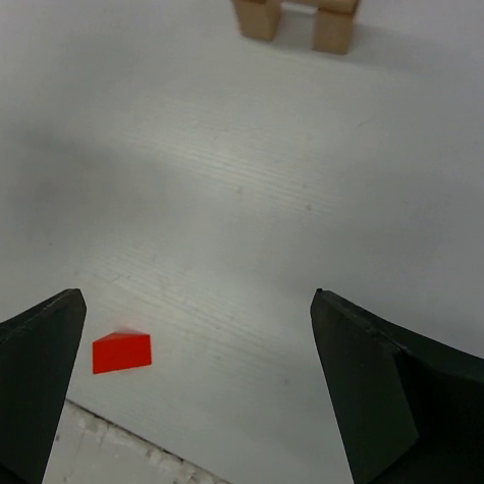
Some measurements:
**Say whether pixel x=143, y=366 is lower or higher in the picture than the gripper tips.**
lower

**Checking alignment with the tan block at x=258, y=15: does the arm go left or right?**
right

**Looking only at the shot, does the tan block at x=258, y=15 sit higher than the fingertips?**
yes

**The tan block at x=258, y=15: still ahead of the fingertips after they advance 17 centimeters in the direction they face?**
yes

